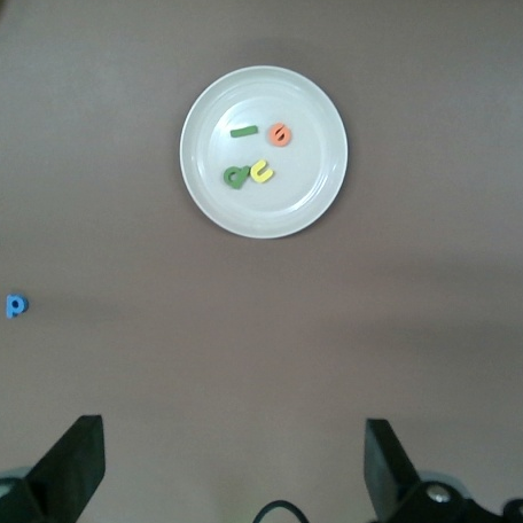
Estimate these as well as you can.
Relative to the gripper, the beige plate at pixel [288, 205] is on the right.
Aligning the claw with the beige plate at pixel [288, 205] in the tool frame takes 0.040 m right and 0.090 m up.
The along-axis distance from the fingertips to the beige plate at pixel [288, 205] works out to 0.404 m.
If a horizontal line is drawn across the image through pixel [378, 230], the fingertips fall below it.
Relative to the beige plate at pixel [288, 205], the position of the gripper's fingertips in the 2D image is lower.
